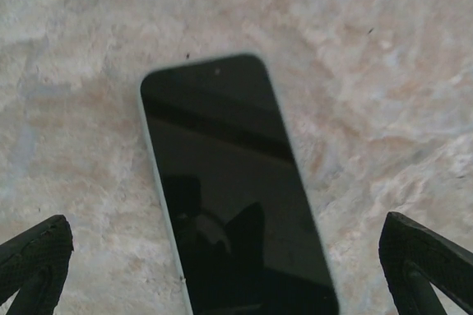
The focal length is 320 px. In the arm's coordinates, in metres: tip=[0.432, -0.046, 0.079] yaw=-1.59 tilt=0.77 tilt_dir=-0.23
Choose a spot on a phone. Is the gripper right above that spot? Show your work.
Phone: pixel (247, 244)
Spot straight below the gripper: (199, 223)
Error right in the picture ≈ 0.024 m
Error up in the picture ≈ -0.011 m
Picture right, in the arm's axes = (cos(yaw), sin(yaw)) = (cos(-1.59), sin(-1.59)) = (-0.019, -1.000)
Picture up, in the arm's axes = (-sin(yaw), cos(yaw)) = (1.000, -0.019)
Move = error right × picture right + error up × picture up = 0.024 × (-0.019, -1.000) + (-0.011) × (1.000, -0.019) = (-0.011, -0.024) m
New position = tip + move = (0.432, -0.046) + (-0.011, -0.024) = (0.421, -0.070) m
Length of the move = √((-0.011)² + (-0.024)²) = 0.026 m
Lined up (within 0.02 m)? 0.026 ≥ 0.02, so no
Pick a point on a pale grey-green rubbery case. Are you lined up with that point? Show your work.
Pale grey-green rubbery case: pixel (192, 62)
Spot straight below the gripper: (199, 223)
Error right in the picture ≈ -0.005 m
Error up in the picture ≈ 0.086 m
Picture right, in the arm's axes = (cos(yaw), sin(yaw)) = (cos(-1.59), sin(-1.59)) = (-0.019, -1.000)
Picture up, in the arm's axes = (-sin(yaw), cos(yaw)) = (1.000, -0.019)
Move = error right × picture right + error up × picture up = -0.005 × (-0.019, -1.000) + 0.086 × (1.000, -0.019) = (0.086, 0.003) m
New position = tip + move = (0.432, -0.046) + (0.086, 0.003) = (0.518, -0.043) m
Length of the move = √(0.086² + 0.003²) = 0.086 m
Lined up (within 0.02 m)? 0.086 ≥ 0.02, so no
